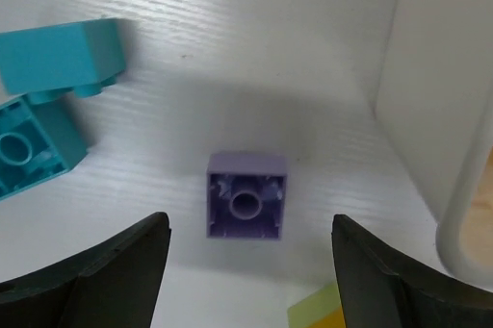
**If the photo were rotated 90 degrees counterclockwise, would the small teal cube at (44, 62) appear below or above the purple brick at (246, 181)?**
below

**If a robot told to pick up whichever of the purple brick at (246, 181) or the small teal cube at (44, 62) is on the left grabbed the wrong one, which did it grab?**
the purple brick

